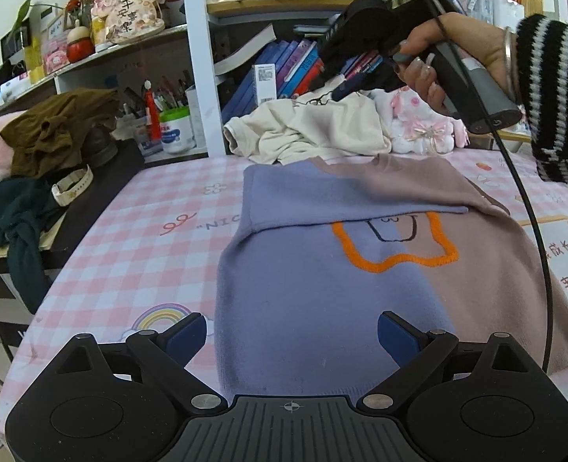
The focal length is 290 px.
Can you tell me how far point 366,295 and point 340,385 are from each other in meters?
0.09

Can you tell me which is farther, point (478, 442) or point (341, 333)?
point (341, 333)

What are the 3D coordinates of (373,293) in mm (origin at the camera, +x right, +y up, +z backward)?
(80, -56, -249)

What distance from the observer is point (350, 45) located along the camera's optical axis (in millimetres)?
222

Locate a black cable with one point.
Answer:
(535, 225)

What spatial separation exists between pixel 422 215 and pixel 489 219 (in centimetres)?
10.8

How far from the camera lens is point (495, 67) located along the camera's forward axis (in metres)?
0.14

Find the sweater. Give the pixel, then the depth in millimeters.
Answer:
(331, 288), 260 millimeters

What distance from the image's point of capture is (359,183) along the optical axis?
42.5 centimetres

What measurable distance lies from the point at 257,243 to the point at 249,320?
106mm

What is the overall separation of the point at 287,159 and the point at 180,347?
451 mm

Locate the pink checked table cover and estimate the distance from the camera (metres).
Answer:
(134, 241), 0.363 metres

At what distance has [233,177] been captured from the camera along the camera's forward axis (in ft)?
1.63

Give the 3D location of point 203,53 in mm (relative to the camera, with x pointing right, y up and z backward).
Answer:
(-155, 339, -471)

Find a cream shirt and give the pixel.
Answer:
(312, 130)

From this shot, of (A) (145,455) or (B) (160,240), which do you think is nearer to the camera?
(A) (145,455)

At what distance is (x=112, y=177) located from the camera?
489mm

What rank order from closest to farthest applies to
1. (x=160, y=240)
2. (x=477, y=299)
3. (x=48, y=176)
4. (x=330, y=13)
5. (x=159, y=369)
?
(x=159, y=369) → (x=477, y=299) → (x=160, y=240) → (x=48, y=176) → (x=330, y=13)

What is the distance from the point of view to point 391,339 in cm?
11.4

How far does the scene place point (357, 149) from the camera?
0.53 metres

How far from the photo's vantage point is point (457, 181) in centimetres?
39.1

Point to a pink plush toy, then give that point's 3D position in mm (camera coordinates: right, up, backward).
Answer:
(422,127), at (271, 209, -511)
